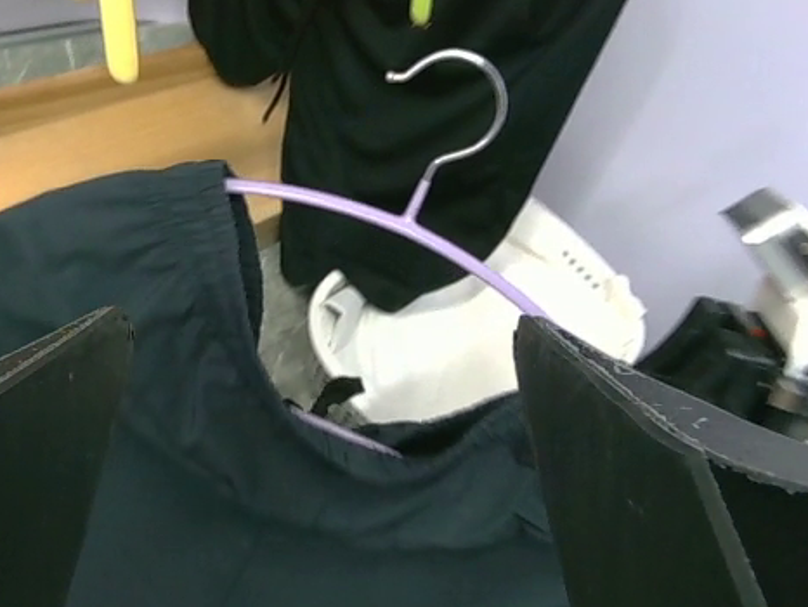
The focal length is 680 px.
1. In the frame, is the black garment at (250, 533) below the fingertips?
Yes.
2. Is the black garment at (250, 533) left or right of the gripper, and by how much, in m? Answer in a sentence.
The lateral move that lines the hand up with the black garment at (250, 533) is 0.047 meters left.
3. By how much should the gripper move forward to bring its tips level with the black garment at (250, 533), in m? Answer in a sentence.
The forward distance from the fingertips along the approach axis to the black garment at (250, 533) is 0.030 meters.
